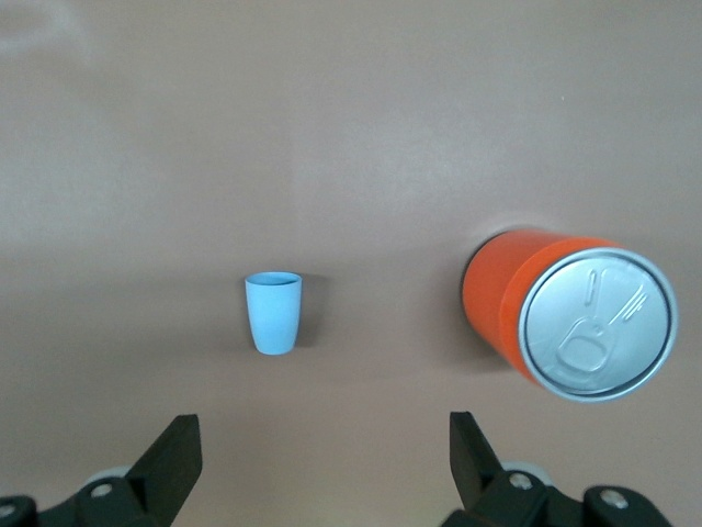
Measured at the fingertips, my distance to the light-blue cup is 43.3 centimeters.
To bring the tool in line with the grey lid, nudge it right.
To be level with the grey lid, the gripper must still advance 26.7 centimeters.
